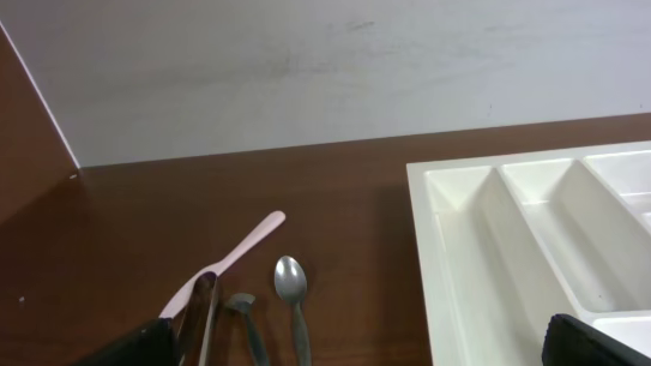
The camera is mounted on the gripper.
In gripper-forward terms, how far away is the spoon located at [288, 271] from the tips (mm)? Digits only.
200

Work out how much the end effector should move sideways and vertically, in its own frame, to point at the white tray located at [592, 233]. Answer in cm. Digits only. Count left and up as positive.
-21.3, -11.3

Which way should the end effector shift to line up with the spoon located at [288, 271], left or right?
left

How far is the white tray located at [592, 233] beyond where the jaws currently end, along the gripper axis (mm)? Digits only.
239

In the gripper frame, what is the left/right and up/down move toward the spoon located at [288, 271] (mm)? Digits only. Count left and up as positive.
64, -128

